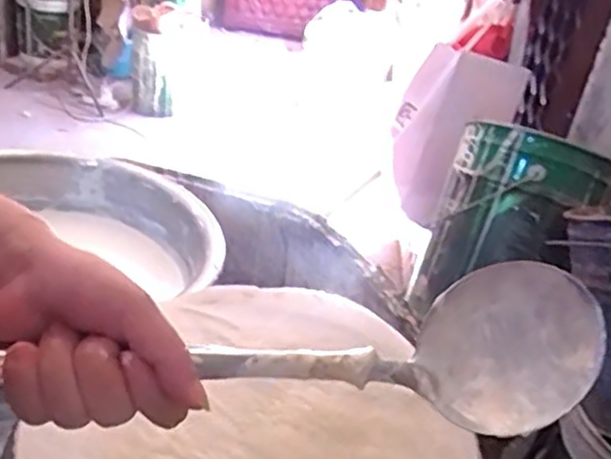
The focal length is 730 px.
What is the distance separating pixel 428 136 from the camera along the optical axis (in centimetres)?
156.7

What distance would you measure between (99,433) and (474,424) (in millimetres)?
343

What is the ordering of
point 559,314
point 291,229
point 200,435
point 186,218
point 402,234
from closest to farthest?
point 559,314, point 200,435, point 186,218, point 291,229, point 402,234

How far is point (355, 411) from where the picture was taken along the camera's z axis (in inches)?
25.31

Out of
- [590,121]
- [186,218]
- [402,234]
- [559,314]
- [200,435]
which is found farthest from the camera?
[402,234]

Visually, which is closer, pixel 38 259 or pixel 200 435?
pixel 38 259

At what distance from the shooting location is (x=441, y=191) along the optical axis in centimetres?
143.8

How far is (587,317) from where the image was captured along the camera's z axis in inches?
14.70

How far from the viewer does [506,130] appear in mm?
1307

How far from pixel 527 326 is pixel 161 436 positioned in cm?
32.2

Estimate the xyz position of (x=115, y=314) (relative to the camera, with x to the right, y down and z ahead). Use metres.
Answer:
(-0.084, 0.038, 0.319)

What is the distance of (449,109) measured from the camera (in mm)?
1506

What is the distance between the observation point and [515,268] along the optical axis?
0.407 meters

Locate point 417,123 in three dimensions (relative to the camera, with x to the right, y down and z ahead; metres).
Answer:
(0.243, -0.231, 1.607)

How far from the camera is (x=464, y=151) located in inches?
54.38

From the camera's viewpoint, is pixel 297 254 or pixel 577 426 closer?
pixel 577 426

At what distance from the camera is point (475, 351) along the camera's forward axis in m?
0.405

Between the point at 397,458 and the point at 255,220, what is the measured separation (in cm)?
85.4

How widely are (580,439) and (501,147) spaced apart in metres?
0.506

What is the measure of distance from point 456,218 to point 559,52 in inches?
30.39

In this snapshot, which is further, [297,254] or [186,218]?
[297,254]

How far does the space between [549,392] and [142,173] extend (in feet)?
3.156

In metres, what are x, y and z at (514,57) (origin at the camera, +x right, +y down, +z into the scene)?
(0.447, -0.368, 1.597)
